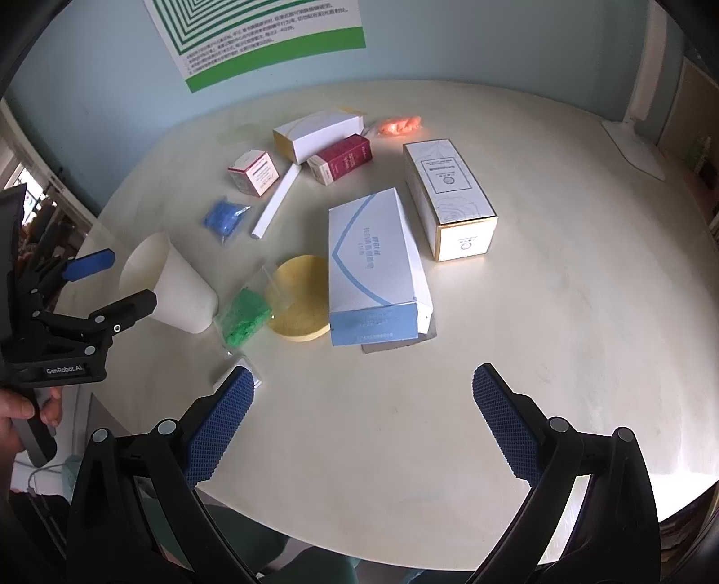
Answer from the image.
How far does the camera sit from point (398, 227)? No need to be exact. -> 20 centimeters.
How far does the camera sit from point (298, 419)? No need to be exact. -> 19 centimeters.
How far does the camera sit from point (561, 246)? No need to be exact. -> 21 centimeters.
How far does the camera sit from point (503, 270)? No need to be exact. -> 21 centimeters.
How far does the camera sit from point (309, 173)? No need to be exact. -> 31 centimeters.
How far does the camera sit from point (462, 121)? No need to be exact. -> 32 centimeters.
